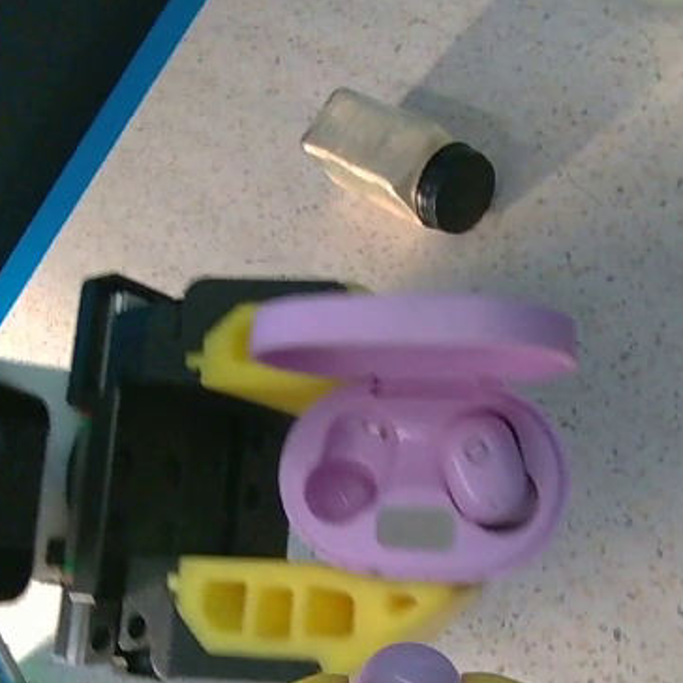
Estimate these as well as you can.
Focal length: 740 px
Prompt: Seen from the camera, does reaching the seated bud from its right put the hand between the empty socket and the seated bud?
Response: No.

Prompt: Would rotating the camera to the left push the seated bud further from the centre of view?
Response: Yes.

